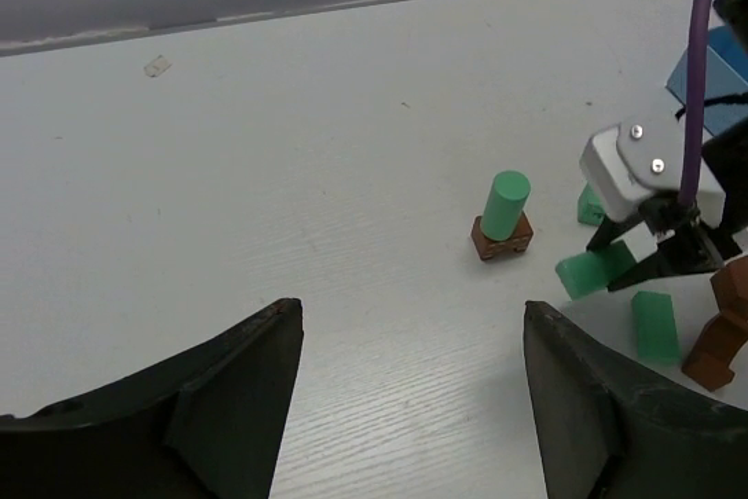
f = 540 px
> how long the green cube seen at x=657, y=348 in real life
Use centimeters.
about 6.3 cm
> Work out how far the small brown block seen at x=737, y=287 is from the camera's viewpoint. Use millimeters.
about 458 mm
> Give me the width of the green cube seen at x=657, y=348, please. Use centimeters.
about 3.4 cm
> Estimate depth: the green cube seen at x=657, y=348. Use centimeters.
about 44.0 cm
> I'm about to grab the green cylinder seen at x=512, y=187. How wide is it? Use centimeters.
about 2.9 cm
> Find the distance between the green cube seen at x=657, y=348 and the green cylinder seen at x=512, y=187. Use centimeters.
about 18.0 cm
